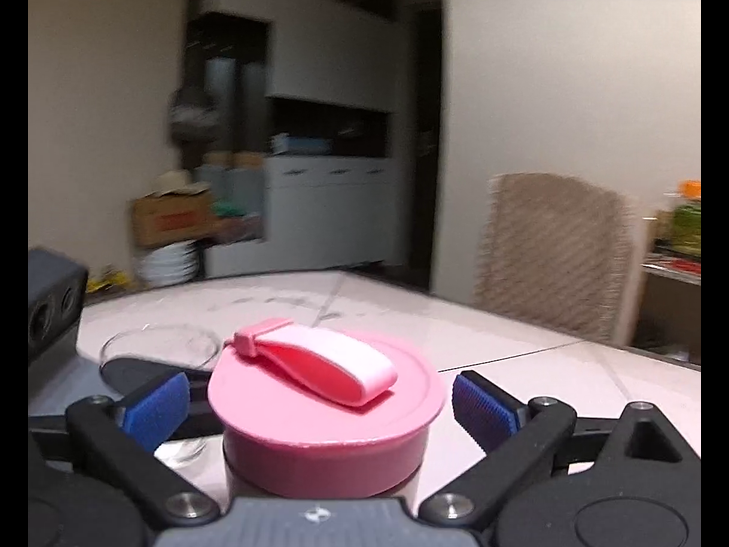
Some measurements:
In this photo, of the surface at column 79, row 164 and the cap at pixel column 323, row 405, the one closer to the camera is the cap at pixel column 323, row 405.
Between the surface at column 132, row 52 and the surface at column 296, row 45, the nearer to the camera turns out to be the surface at column 132, row 52.
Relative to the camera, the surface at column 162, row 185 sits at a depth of 2.2 m.
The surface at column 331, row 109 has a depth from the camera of 3.0 m.
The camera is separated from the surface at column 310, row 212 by 2.7 m.
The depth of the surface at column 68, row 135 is 1.8 m.
